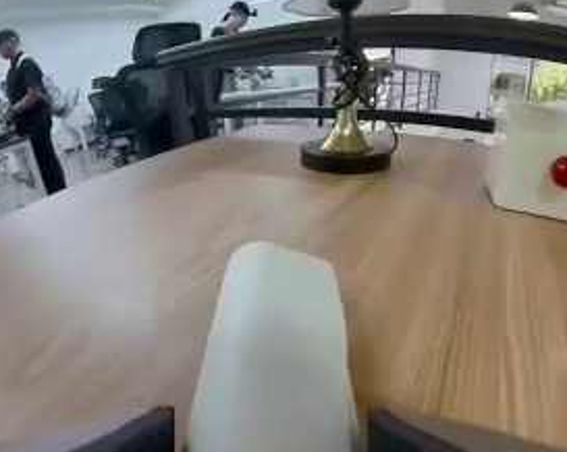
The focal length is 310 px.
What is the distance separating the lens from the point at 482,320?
0.163m

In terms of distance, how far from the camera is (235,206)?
331 mm

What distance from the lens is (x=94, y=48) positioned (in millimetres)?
4506

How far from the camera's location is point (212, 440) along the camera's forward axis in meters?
0.079

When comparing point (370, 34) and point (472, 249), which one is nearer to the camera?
point (472, 249)

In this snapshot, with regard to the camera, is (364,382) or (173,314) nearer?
(364,382)

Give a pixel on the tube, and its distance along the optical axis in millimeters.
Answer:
(268, 405), 89 millimeters

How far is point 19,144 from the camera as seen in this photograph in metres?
2.126

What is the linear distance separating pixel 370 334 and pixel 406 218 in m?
0.156

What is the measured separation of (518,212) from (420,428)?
1.026ft

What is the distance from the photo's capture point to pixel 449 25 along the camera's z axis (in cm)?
60.6

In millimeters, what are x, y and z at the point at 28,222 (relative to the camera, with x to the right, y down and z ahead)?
(-337, -12, 343)

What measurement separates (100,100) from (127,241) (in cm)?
499.5

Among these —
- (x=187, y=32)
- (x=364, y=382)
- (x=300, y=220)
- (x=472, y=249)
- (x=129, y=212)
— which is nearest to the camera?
(x=364, y=382)

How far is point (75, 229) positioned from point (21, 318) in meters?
0.153

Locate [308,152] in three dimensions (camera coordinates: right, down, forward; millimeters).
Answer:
(35, -104, 440)

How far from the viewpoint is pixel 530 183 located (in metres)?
0.278

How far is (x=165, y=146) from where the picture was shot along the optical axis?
1.536 metres
